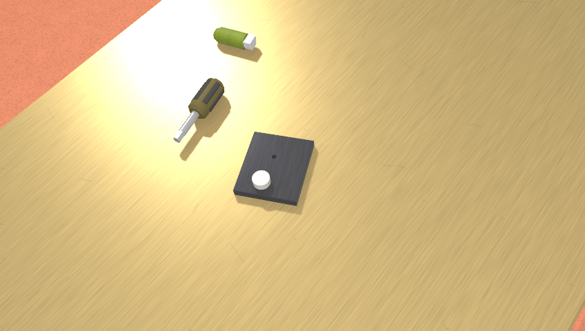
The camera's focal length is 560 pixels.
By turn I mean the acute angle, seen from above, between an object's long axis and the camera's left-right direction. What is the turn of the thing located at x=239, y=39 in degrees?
24
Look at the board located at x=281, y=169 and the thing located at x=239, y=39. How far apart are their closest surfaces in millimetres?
116
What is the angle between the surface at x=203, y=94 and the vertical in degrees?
83
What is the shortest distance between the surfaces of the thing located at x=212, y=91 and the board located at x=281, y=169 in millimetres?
53
